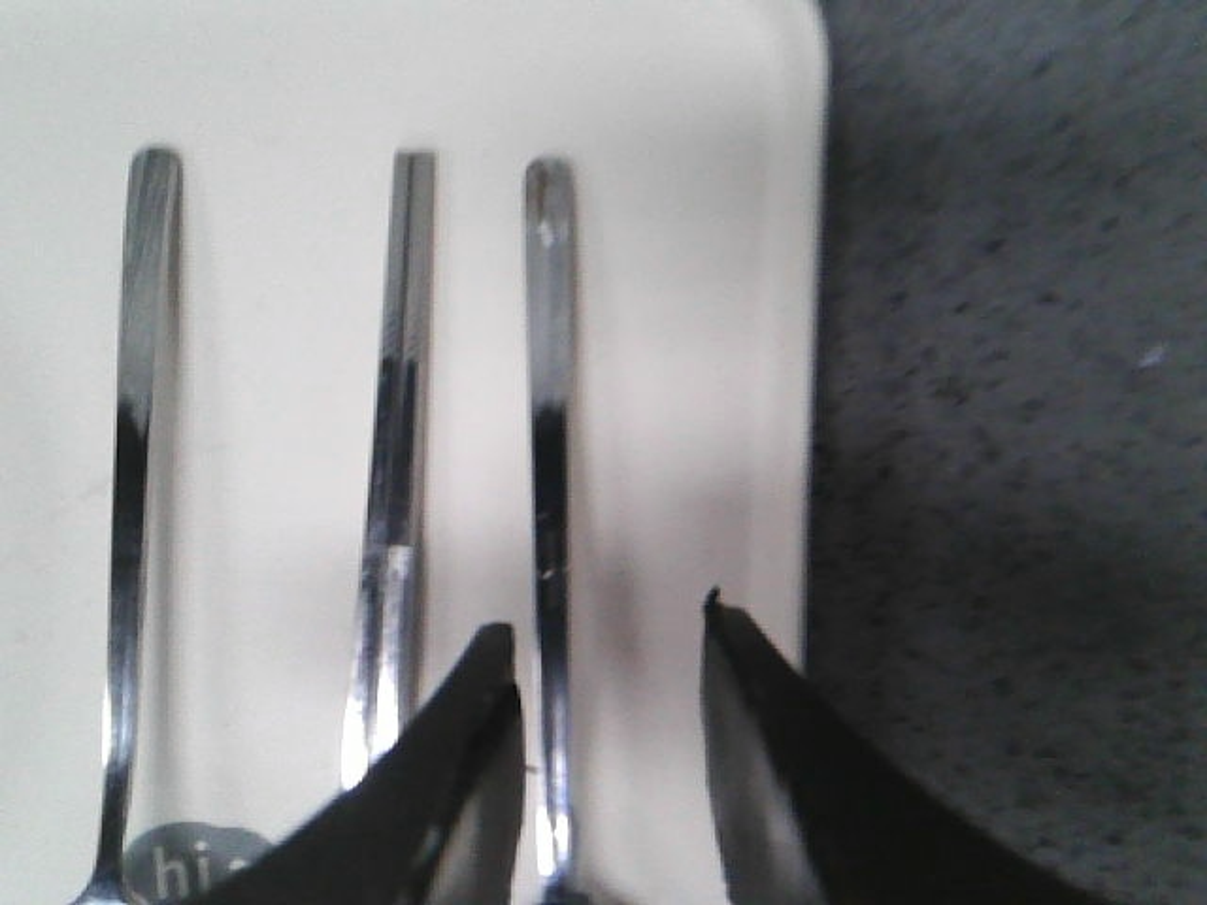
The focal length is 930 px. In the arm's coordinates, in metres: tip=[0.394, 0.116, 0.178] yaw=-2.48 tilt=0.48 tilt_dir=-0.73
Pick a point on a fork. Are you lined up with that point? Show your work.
Fork: pixel (153, 202)
Going straight down, the gripper lands at: (649, 633)
Error right in the picture ≈ -0.096 m
Error up in the picture ≈ 0.087 m
Picture right, in the arm's axes = (cos(yaw), sin(yaw)) = (cos(-2.48), sin(-2.48)) = (-0.789, -0.614)
Picture up, in the arm's axes = (-sin(yaw), cos(yaw)) = (0.614, -0.789)
Move = error right * picture right + error up * picture up = -0.096 * (-0.789, -0.614) + 0.087 * (0.614, -0.789) = (0.129, -0.010) m
Goal = tip + move = (0.394, 0.116) + (0.129, -0.010) = (0.523, 0.106) m
Distance to move = sqrt(0.129^2 + (-0.010)^2) = 0.129 m
Lined up (within 0.02 m)? 0.129 >= 0.02, so no
